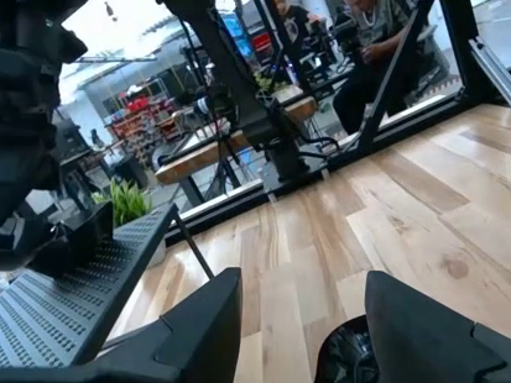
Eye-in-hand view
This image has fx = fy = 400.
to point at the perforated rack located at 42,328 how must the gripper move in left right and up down left 20.0 cm, then down 13.7 cm
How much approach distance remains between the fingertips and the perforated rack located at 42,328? approximately 17.7 cm
